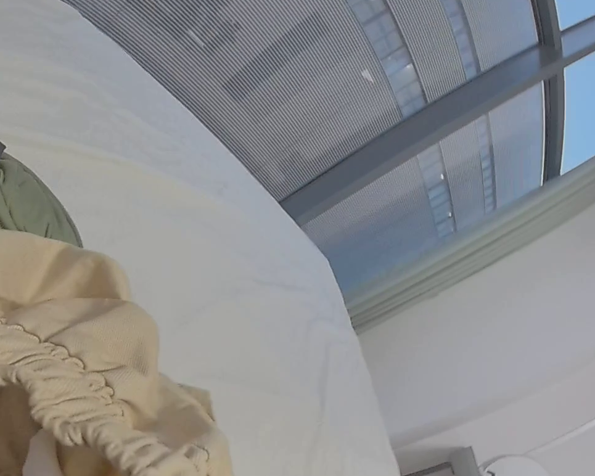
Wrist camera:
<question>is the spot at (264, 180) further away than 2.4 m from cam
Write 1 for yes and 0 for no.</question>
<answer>0</answer>
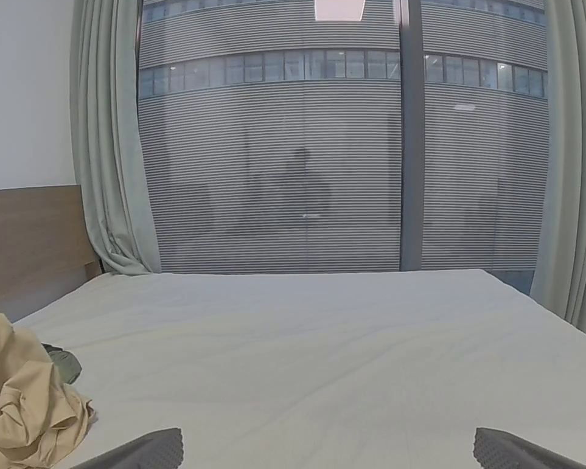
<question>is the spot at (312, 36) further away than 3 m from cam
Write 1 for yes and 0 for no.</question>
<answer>0</answer>
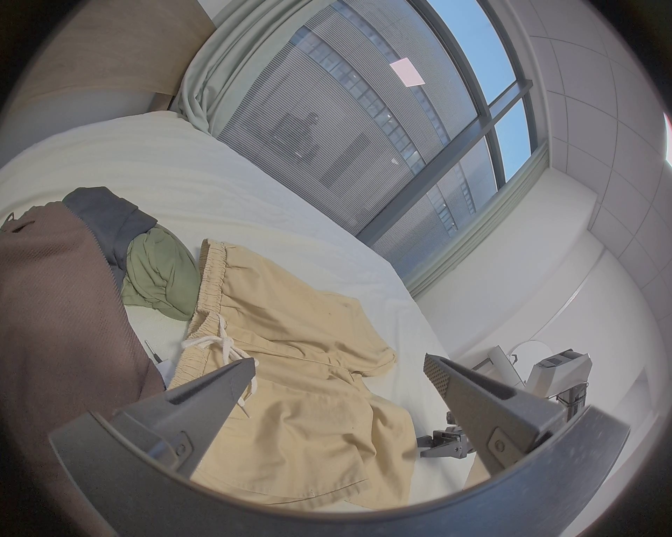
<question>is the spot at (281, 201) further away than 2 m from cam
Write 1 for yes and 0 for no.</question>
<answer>0</answer>
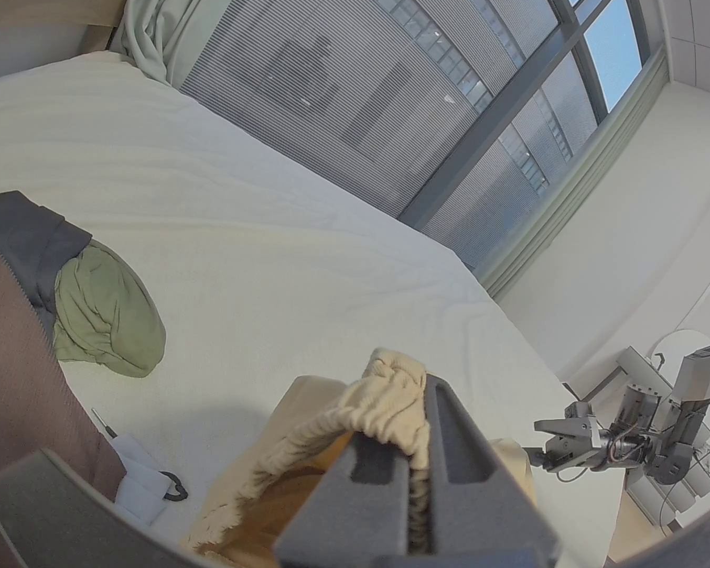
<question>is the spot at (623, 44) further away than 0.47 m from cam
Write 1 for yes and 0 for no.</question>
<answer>1</answer>
